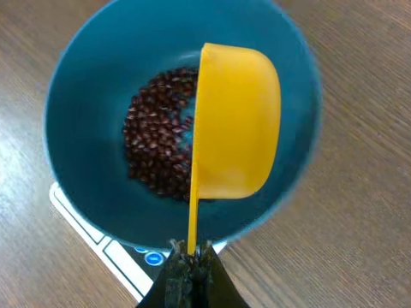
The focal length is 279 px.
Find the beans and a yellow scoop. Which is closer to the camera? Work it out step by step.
Beans: pixel (153, 136), depth ~ 22.4 cm
Yellow scoop: pixel (238, 120), depth ~ 9.9 cm
Depths: 9.9 < 22.4
Closer: yellow scoop
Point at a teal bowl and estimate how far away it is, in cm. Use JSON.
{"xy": [76, 94], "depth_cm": 19.7}
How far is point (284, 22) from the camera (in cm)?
15.8
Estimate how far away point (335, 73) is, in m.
0.251
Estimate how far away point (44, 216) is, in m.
0.277
